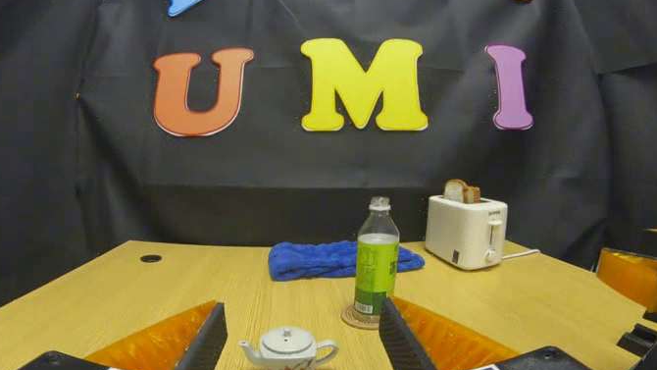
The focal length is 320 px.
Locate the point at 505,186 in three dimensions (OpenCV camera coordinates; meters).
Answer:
(0.510, 0.009, 0.800)

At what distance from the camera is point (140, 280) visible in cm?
50.7

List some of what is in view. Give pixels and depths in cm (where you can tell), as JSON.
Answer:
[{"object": "round coaster", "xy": [351, 320], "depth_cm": 42.1}, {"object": "wooden table", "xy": [114, 298], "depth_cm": 41.1}, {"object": "green-labelled water bottle", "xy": [376, 264]}, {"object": "white toaster", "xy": [467, 233], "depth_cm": 58.0}, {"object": "small white teapot", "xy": [288, 356], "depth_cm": 25.3}]

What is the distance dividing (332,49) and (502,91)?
1.657 ft

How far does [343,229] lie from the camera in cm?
79.4

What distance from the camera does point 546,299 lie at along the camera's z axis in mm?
417

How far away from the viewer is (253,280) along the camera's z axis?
57.2 cm

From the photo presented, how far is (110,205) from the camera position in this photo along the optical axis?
0.749 m

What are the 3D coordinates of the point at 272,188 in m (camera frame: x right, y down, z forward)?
(-0.141, 0.011, 0.775)

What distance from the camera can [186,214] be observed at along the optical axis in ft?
2.529

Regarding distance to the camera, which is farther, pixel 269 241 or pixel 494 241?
pixel 269 241

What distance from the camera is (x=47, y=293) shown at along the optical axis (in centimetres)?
35.4

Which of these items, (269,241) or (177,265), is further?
(269,241)

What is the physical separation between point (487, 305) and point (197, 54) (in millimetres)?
988

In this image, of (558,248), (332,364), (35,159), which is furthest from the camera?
(558,248)

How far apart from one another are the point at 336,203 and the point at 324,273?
0.796ft

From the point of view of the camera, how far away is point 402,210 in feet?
2.612

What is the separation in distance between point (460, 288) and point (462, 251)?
0.096 m
